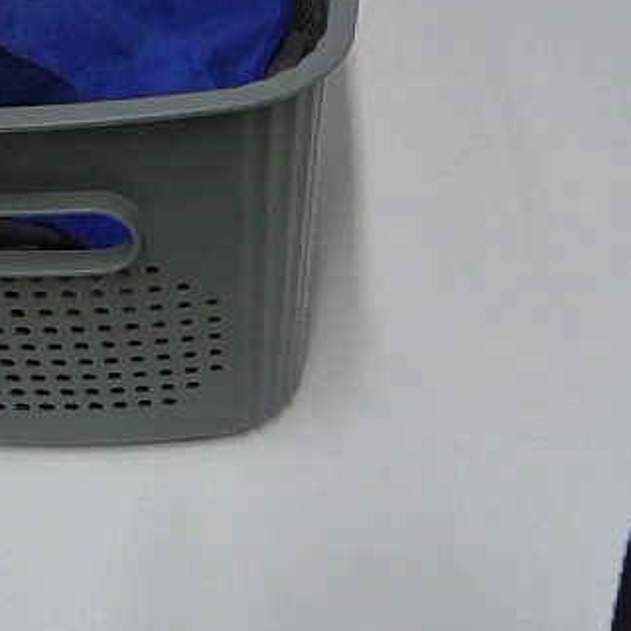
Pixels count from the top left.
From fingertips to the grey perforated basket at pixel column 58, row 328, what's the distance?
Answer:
0.254 m
